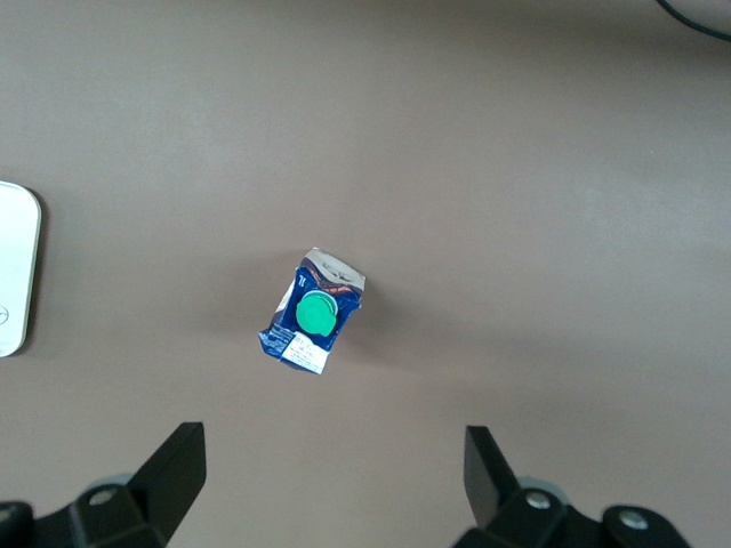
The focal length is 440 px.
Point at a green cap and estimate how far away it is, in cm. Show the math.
Position in the image: (318, 307)
Opposite edges: (313, 334), (319, 291)
Size in pixels = √((319 − 313)² + (334 − 291)²) = 43 px
Actual size ≈ 3.5 cm
Distance from the camera = focal length × actual size / size in pixels = 440 × 3.5 / 43 = 35.8 cm
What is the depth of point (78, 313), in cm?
55.9
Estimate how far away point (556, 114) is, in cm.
52.3
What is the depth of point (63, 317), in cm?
56.0
